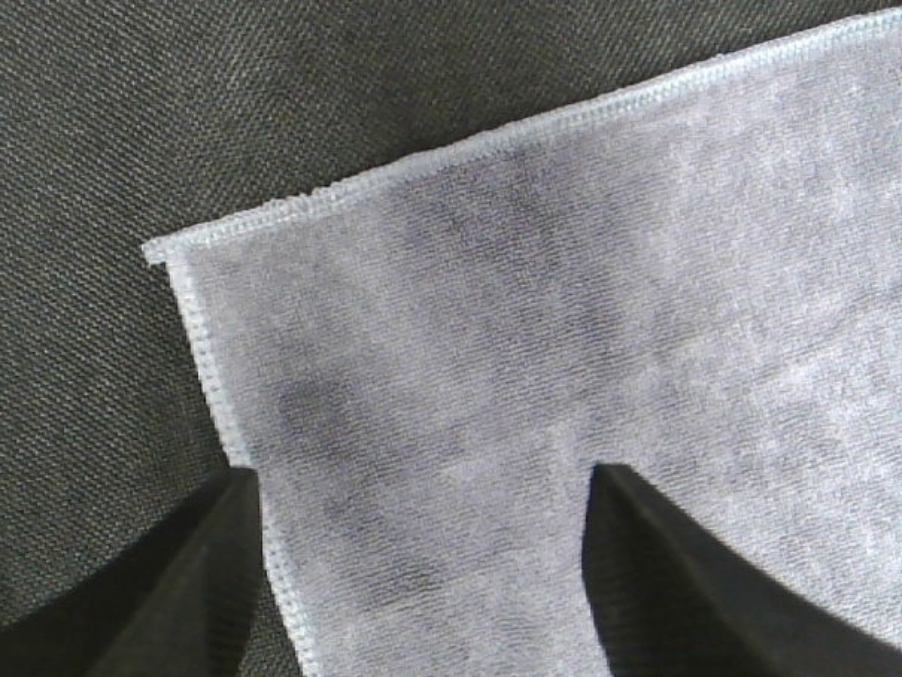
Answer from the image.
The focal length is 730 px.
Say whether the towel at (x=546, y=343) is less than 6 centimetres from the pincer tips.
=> No.
